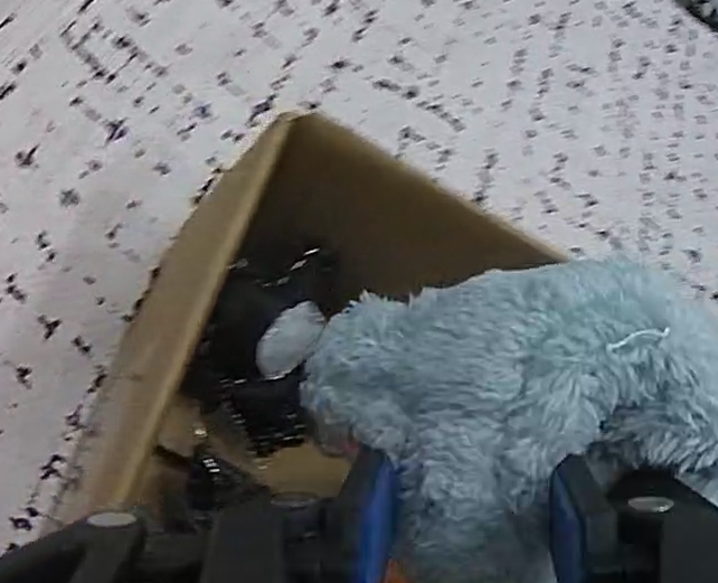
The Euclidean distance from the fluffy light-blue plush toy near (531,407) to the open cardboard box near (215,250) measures 99mm.
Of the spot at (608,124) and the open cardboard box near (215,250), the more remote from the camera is the spot at (608,124).
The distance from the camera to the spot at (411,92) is 404mm.
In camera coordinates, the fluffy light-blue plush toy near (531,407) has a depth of 141mm.
